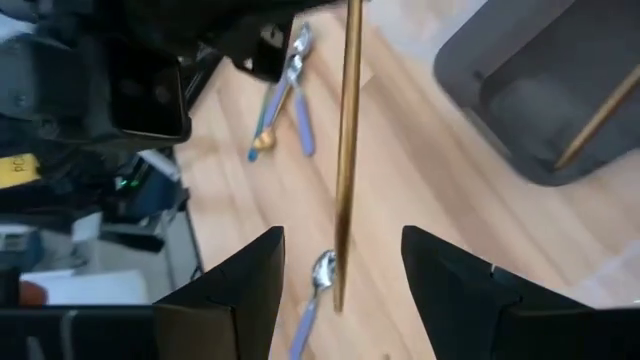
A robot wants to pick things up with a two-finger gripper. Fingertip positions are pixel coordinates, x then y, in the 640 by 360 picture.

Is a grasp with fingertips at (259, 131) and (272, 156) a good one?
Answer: Yes

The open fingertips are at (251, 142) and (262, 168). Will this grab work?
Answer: No

